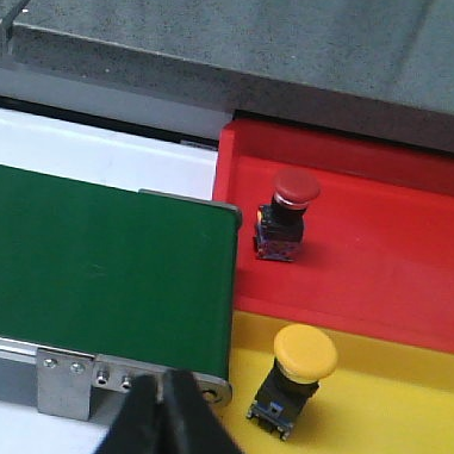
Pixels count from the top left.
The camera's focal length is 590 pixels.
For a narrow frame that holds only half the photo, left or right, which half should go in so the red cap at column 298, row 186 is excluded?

left

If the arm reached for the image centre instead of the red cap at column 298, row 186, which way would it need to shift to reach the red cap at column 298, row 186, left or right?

right

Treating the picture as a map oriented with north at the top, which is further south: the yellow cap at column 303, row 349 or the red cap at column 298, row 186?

the yellow cap

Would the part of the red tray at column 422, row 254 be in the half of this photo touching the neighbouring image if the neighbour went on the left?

no

